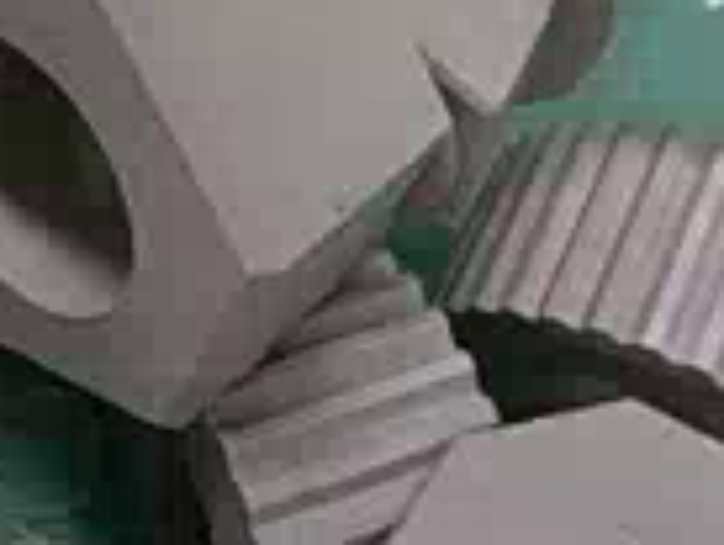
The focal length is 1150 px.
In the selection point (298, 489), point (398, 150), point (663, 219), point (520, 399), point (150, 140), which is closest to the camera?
point (150, 140)

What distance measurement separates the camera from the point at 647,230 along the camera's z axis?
249mm

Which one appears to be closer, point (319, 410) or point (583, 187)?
point (319, 410)

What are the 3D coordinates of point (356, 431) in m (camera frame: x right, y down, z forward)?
(-0.002, 0.028, 0.204)

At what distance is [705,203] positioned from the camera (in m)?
0.249

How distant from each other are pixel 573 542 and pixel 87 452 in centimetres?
14.5

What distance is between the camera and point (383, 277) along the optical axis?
0.224m

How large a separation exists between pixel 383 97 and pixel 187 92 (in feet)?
0.112

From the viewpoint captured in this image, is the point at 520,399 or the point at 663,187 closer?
the point at 663,187

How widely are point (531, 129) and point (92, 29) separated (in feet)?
0.515

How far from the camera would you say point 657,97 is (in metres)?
0.254

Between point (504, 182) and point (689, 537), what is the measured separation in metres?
0.120

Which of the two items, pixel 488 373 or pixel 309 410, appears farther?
pixel 488 373

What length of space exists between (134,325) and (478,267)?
11.7 cm

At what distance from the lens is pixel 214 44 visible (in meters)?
0.148

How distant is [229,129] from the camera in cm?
14.9

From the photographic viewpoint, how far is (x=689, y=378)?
0.241 meters

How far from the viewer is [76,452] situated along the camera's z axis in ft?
0.917

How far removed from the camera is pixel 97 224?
0.201 m

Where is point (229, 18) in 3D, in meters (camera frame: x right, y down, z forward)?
(-0.018, -0.034, 0.150)

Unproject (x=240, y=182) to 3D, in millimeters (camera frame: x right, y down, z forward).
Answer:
(-16, -12, 149)

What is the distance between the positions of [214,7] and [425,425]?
9.0 cm

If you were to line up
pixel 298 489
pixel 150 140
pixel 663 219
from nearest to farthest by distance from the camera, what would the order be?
pixel 150 140 → pixel 298 489 → pixel 663 219
